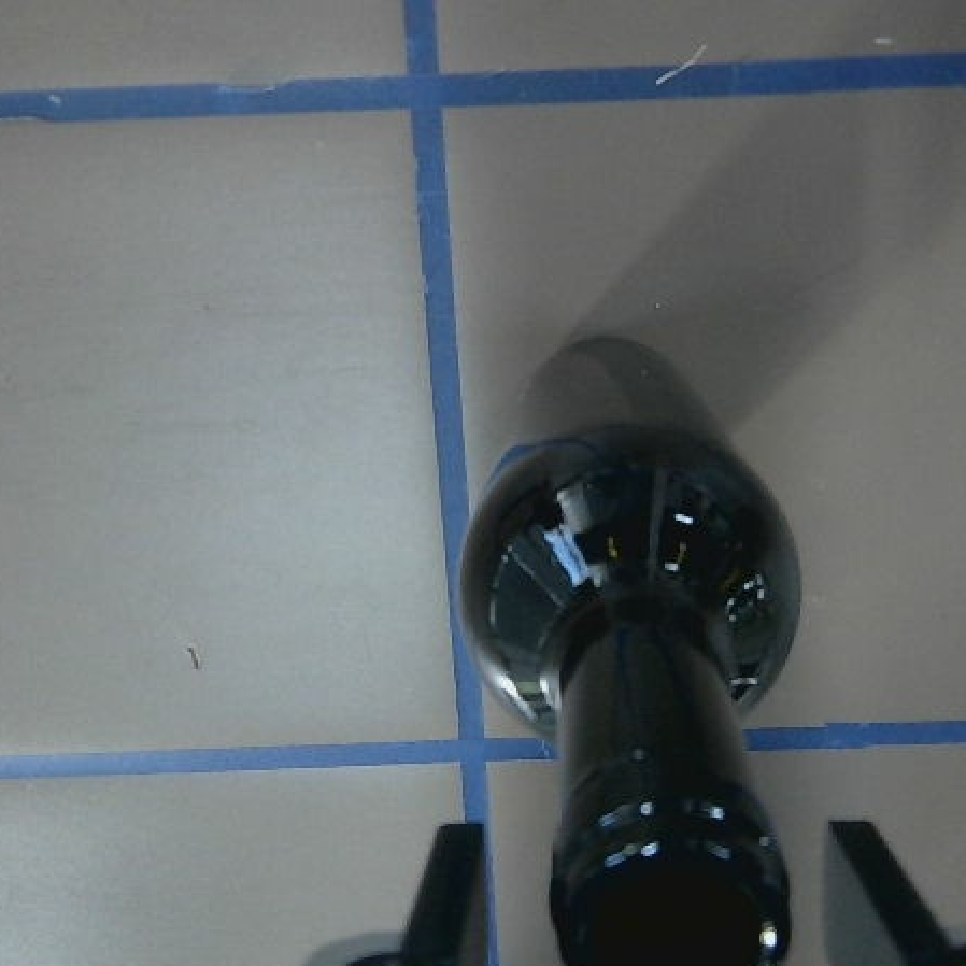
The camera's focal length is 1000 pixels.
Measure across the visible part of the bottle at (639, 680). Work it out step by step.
True size ~ 6.0 cm
Edges: (485, 680), (771, 680)
Size in pixels = 771 - 485 = 286 px
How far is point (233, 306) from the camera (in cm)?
33.7
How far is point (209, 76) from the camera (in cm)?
31.5
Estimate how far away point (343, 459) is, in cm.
35.3
